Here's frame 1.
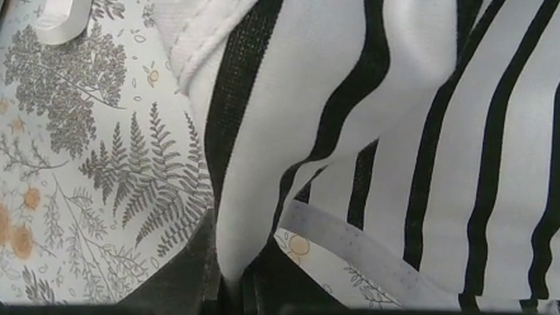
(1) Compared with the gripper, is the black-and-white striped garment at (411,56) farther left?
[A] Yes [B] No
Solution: B
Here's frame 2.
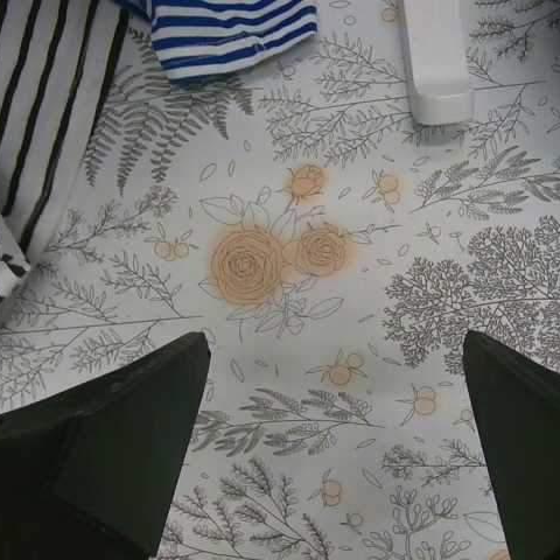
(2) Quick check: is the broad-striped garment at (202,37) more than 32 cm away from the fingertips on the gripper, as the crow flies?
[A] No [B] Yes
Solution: A
